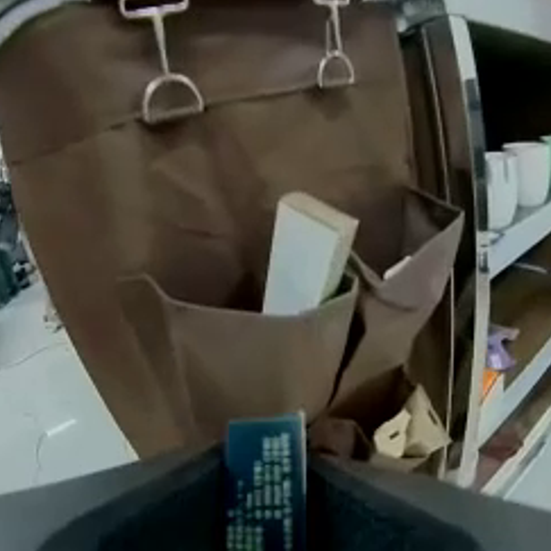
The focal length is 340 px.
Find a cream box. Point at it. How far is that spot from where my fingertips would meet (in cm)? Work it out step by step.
Where the fingertips would meet: at (247, 441), depth: about 10.7 cm
Cream box: at (304, 255), depth: about 13.9 cm
Forward = object depth - fingertip depth = 13.9 - 10.7 = 3.2 cm
Right of the fingertips: about 2.2 cm
Down from the fingertips: about -6.4 cm
Straight-line distance = sqrt(forward^2 + right^2 + down^2) = sqrt(3.2^2 + 2.2^2 + (-6.4)^2) = 7.5 cm
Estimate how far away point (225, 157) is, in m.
0.18
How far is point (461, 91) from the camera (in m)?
0.22
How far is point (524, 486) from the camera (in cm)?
68.3
